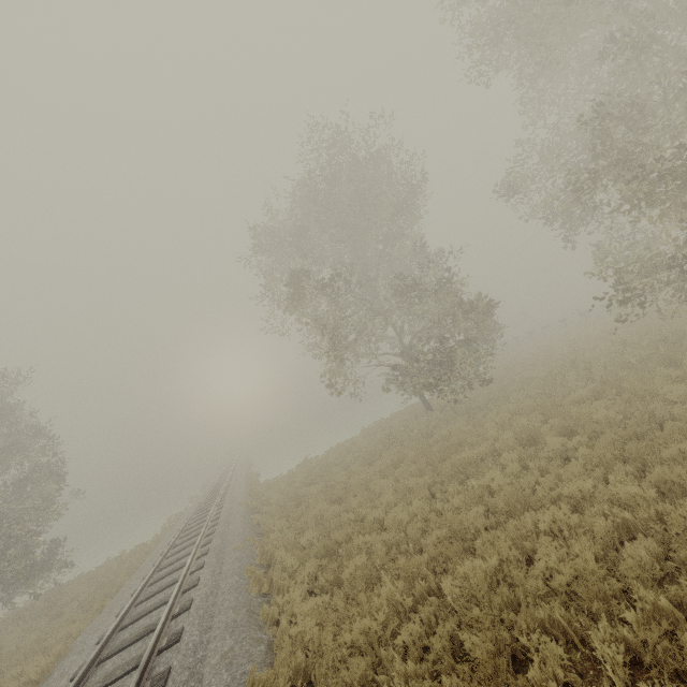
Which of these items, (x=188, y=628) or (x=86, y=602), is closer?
(x=188, y=628)

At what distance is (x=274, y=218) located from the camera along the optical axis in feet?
70.3

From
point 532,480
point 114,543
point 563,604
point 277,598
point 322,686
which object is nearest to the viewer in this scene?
point 563,604

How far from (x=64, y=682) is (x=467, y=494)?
9.71 m

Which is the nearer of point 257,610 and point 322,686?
point 322,686

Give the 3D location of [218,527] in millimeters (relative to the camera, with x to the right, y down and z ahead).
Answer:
(-5580, 8215, 15328)

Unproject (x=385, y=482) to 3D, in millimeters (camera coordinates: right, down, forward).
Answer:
(1430, 4689, 11586)

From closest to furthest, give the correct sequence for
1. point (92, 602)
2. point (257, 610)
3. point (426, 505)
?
point (257, 610) < point (426, 505) < point (92, 602)

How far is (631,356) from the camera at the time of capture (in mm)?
12062

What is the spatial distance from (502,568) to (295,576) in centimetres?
531

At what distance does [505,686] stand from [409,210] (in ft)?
59.7

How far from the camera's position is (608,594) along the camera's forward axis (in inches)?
165

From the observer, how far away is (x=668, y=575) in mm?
4336

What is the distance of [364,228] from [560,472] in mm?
14772

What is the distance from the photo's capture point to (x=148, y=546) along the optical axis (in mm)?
19297

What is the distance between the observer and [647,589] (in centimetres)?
377

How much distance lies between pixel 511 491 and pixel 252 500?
15.4 m

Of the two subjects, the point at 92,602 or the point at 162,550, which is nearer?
the point at 92,602

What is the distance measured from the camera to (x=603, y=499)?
19.7 ft

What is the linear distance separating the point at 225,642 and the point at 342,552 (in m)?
2.97

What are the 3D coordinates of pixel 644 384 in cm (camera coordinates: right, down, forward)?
(843, 116, 962)

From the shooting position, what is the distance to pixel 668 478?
5.24 m

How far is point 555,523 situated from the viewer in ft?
19.4
